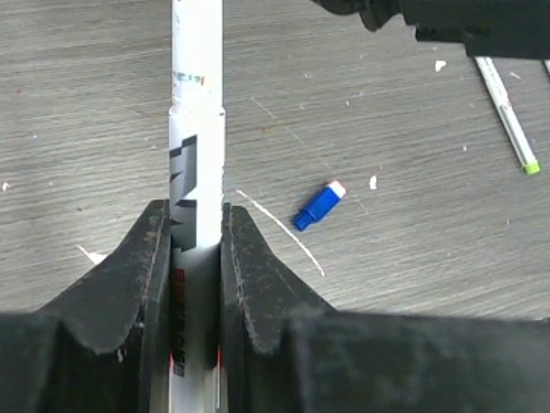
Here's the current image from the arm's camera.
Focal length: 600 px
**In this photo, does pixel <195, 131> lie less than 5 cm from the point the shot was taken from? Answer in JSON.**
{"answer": false}

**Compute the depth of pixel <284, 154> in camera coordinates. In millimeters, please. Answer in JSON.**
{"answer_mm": 396}

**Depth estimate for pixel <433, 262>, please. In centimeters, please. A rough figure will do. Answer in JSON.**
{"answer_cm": 43}

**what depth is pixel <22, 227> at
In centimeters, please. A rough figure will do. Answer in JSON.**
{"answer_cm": 33}

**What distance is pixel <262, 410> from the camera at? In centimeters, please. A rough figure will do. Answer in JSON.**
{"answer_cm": 5}

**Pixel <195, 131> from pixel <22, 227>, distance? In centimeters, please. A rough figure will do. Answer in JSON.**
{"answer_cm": 27}

